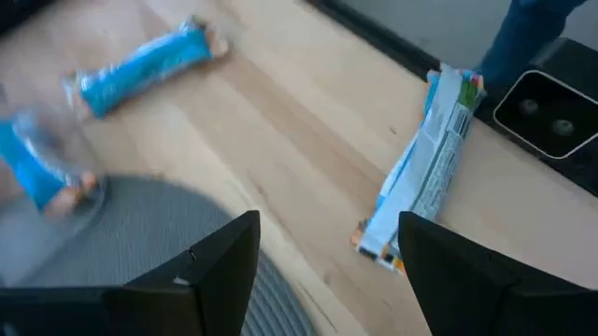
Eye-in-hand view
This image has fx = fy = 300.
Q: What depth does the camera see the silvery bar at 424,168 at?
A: around 6.3 inches
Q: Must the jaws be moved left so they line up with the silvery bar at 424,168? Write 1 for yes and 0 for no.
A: 0
